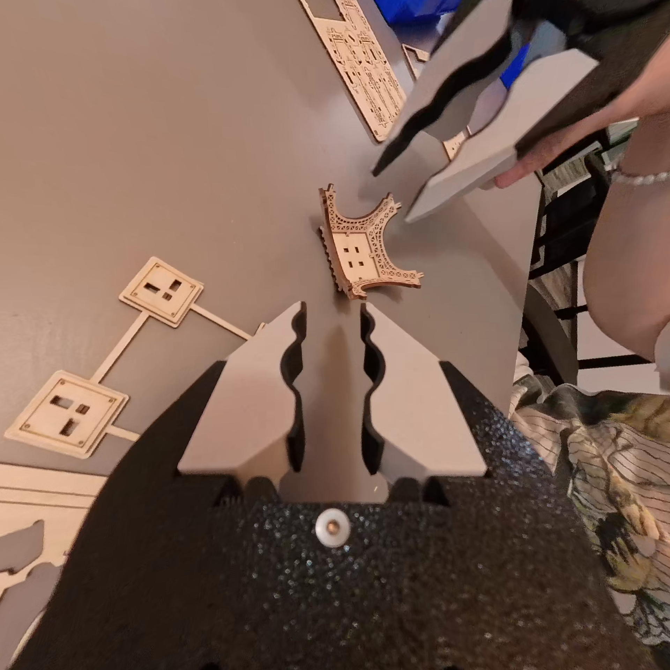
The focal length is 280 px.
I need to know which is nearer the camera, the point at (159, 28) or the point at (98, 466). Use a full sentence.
In this photo, of the point at (159, 28) and the point at (98, 466), the one closer to the camera is the point at (98, 466).

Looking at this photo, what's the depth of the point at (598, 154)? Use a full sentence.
Seen from the camera, the point at (598, 154) lies at a depth of 215.2 centimetres.

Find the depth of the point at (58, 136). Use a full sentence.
As far as I can tell, the point at (58, 136) is 12.1 centimetres from the camera.

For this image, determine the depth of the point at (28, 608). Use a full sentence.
The point at (28, 608) appears at a camera distance of 9.1 centimetres.

